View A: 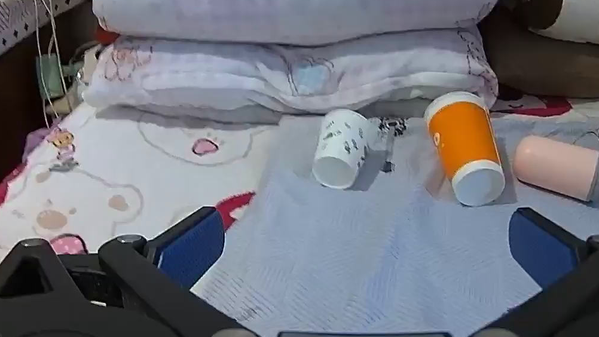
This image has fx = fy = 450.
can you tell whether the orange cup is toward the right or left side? right
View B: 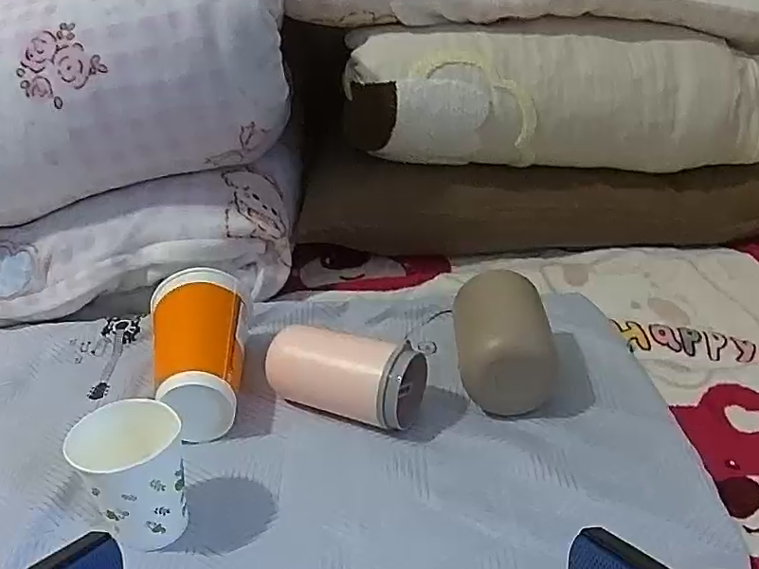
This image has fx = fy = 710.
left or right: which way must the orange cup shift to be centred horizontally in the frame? right
